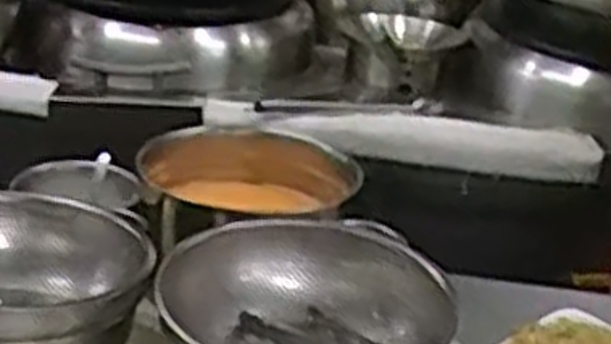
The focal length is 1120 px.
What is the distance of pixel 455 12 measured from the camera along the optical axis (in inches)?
93.83

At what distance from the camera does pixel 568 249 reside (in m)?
1.79

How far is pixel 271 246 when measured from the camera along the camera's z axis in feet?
2.96

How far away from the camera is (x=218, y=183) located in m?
1.10

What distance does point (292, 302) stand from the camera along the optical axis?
88.8 centimetres

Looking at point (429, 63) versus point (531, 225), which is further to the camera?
point (429, 63)

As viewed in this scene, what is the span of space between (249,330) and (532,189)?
3.192ft

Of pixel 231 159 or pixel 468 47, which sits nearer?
pixel 231 159

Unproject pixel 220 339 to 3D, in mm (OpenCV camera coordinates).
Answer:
(-66, 130, 858)

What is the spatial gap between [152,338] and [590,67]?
57.42 inches

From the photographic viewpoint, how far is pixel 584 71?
2.19 metres

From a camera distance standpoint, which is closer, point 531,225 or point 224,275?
point 224,275

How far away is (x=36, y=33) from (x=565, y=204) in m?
0.95

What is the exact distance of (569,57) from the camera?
2173 mm

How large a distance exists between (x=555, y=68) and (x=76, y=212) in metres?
1.43

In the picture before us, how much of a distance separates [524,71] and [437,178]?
435mm

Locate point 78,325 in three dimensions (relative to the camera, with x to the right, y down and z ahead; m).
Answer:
(-0.164, 0.111, 0.794)

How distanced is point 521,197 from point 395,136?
22.0 cm

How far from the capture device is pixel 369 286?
0.90 metres

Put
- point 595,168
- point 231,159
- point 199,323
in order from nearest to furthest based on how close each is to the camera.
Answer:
point 199,323 → point 231,159 → point 595,168

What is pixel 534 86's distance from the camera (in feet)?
6.86

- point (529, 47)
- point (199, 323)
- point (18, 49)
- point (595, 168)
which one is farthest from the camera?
point (529, 47)

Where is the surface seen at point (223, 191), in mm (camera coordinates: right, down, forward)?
(-82, 19, 1104)
